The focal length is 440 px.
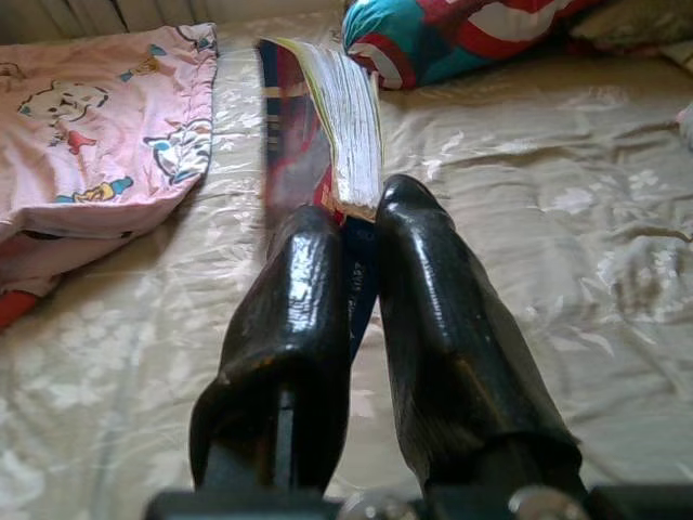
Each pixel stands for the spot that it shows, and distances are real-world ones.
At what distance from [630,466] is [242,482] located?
0.433m

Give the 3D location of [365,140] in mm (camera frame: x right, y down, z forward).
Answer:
(6, -28, 101)

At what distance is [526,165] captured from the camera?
2.272 ft

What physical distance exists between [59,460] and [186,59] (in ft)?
2.970

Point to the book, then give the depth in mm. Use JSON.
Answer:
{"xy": [326, 118], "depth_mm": 108}

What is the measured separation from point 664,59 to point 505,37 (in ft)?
1.137

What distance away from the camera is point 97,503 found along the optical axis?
1.260ft

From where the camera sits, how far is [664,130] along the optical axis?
71.1 cm

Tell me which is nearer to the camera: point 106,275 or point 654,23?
point 106,275

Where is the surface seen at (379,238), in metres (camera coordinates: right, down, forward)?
(0.007, -0.003, 0.080)

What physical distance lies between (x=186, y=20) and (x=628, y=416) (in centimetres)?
140.4

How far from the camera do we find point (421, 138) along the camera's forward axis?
766 millimetres

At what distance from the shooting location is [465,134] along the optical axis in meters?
0.760

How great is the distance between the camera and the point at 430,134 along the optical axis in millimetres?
769

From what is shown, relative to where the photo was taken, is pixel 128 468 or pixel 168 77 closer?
pixel 128 468

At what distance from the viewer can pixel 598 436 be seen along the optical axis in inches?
15.44

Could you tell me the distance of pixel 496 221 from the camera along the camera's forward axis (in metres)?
0.610

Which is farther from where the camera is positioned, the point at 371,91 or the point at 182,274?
the point at 182,274
